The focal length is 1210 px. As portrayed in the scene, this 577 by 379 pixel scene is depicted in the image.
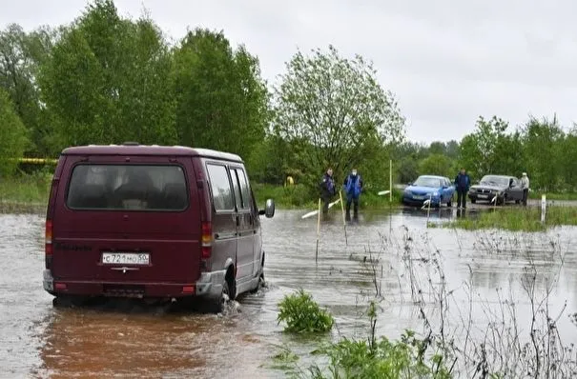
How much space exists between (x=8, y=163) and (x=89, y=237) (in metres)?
47.4

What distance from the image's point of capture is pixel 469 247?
1062 inches

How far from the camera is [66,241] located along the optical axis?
13211 millimetres

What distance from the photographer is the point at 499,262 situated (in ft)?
74.4

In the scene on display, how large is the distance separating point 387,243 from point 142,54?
3646 cm

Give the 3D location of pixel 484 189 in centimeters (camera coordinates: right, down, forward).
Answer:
(990, 2, 6072)

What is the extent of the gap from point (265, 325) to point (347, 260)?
942cm

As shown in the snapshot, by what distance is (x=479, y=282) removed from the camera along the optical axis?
61.9 feet

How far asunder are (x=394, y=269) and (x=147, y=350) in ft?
33.2

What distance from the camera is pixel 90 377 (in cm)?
945

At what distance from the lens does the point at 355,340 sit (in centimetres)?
1090

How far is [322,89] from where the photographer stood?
51406 mm

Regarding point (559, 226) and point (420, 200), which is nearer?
point (559, 226)

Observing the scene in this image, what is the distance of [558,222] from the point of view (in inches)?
1531

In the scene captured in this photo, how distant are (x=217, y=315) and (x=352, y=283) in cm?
507

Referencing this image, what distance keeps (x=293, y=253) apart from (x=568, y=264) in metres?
5.34

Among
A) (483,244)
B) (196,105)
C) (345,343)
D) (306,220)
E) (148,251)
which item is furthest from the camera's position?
(196,105)

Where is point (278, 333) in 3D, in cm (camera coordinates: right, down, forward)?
(-11, 151, 1259)

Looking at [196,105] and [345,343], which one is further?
[196,105]

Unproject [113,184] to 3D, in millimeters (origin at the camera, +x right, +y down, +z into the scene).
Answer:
(-1938, -58, 13312)

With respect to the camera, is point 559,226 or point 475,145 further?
point 475,145

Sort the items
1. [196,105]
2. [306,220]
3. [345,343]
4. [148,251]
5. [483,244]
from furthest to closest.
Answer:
[196,105] > [306,220] > [483,244] > [148,251] > [345,343]

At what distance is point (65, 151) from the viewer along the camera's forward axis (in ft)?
43.9
